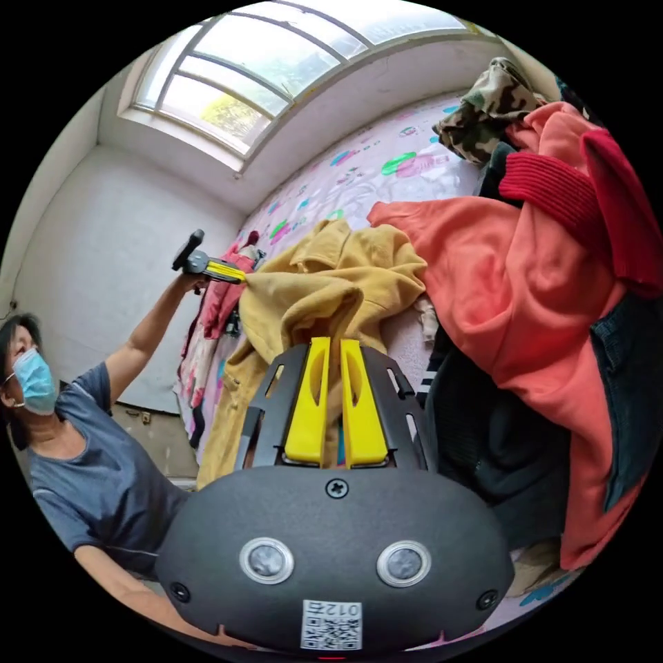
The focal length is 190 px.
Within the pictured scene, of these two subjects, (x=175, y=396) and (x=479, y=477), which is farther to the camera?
(x=175, y=396)

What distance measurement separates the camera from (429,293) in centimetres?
30.1

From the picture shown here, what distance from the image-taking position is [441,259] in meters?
0.28

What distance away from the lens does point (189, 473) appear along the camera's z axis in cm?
170.4

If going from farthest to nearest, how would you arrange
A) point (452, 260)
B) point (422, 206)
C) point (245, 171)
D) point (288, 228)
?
point (245, 171), point (288, 228), point (422, 206), point (452, 260)

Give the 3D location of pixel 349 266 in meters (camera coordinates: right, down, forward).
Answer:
(0.039, -0.141, 0.377)

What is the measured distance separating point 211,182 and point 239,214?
616 millimetres

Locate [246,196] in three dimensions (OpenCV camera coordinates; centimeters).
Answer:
(-106.0, -174.2, 192.0)

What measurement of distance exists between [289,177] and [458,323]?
2.25 m

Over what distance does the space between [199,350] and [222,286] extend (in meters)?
0.79

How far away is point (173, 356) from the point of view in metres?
1.72

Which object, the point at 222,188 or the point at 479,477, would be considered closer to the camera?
the point at 479,477

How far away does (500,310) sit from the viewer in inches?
6.31

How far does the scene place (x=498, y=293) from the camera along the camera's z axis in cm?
17.0

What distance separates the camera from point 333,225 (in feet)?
1.53

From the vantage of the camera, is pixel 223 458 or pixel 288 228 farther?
pixel 288 228

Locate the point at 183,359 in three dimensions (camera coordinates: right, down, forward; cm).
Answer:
(-152.2, 24.4, 165.0)

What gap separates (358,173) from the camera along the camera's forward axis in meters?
0.66

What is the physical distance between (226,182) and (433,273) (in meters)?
2.63

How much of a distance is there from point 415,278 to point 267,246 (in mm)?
994

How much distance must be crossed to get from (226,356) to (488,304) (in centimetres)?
96.4

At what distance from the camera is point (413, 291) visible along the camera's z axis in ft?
0.96

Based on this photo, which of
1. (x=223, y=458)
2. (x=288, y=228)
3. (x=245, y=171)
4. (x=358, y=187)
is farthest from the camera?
(x=245, y=171)
